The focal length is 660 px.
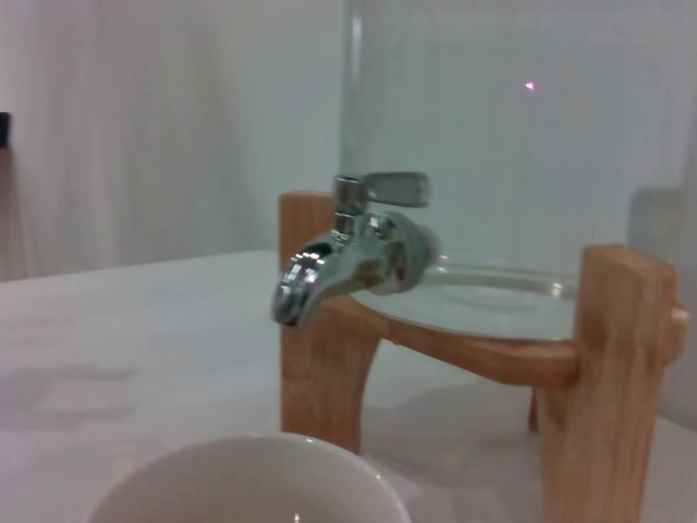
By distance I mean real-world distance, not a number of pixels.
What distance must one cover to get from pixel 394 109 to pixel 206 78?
70.9cm

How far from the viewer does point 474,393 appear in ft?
1.481

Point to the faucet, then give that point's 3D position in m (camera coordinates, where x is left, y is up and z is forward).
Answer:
[351, 253], at (0.002, 0.005, 0.253)

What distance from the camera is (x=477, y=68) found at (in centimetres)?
23.9

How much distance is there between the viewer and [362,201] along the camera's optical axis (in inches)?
9.68

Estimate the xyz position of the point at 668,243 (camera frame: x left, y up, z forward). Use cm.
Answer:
(-14.6, 1.0, 31.2)

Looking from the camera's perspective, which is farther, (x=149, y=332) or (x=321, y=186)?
(x=321, y=186)

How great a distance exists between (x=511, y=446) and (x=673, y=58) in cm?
22.7

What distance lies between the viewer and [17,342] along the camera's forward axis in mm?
533

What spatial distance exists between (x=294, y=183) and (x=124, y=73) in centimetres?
54.0

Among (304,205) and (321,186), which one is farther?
(321,186)

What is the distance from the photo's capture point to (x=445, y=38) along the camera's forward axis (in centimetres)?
24.0

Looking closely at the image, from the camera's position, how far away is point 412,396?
448 mm

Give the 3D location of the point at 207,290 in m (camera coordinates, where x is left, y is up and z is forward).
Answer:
(0.152, -0.026, 0.678)

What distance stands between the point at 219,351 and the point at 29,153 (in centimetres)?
148.7

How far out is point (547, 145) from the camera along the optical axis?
251mm

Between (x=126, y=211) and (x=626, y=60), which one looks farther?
(x=126, y=211)

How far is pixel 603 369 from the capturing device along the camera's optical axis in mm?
233
